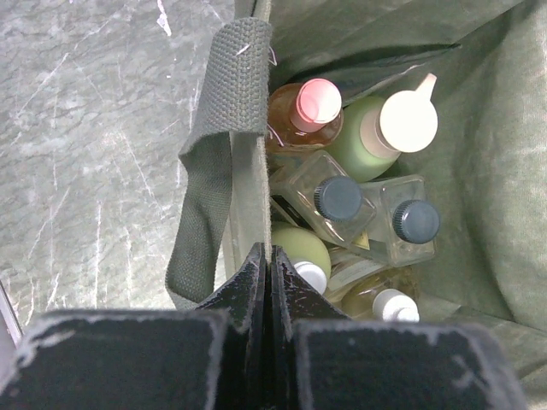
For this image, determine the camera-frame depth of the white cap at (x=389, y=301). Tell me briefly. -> About 0.26 m.
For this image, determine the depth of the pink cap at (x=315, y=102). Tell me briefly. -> About 0.23 m.
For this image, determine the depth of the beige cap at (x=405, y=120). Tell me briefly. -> About 0.26 m.
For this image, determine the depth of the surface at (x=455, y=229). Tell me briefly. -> About 0.29 m.
